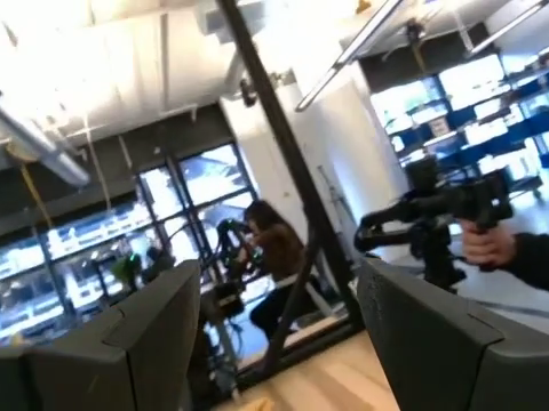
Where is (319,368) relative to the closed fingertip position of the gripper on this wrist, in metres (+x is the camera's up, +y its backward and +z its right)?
(-0.292, -0.605, 0.085)

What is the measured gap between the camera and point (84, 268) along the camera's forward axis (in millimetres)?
3882

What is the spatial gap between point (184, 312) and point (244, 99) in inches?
182.18

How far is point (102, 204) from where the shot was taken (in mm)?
4066

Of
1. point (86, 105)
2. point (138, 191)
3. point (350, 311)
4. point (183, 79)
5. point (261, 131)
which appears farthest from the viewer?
point (261, 131)

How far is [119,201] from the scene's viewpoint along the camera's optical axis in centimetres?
411.2

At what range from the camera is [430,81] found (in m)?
4.713

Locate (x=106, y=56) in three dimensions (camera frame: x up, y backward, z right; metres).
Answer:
(1.219, -2.909, -1.369)

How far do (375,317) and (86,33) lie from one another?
10.286 feet

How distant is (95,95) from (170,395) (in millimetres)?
3805

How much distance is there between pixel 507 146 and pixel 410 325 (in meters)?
5.357

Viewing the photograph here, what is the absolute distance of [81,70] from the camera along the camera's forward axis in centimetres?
291.8

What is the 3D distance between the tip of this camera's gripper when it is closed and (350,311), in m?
0.756

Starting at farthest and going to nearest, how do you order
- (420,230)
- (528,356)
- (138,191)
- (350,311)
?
(138,191)
(420,230)
(350,311)
(528,356)

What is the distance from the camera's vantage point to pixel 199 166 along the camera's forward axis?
4399 mm

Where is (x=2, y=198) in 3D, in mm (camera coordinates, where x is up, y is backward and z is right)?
(84, -3815, -3004)

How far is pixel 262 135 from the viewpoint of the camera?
447.4 cm

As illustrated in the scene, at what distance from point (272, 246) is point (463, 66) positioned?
3816 mm

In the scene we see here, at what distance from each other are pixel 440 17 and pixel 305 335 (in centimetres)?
464.7

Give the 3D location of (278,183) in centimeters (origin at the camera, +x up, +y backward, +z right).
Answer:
(26.2, -439.4, 3.4)

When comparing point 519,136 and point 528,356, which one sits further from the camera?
point 519,136

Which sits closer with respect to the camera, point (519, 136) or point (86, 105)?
point (86, 105)

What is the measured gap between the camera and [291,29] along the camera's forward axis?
3823 millimetres

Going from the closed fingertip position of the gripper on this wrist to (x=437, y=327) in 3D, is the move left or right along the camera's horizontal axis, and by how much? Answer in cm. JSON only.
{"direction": "right", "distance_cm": 3.0}

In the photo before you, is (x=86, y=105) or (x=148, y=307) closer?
(x=148, y=307)

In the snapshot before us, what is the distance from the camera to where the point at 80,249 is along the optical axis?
3908 mm

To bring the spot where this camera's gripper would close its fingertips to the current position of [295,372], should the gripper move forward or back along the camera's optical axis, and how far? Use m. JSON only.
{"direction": "forward", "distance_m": 0.619}
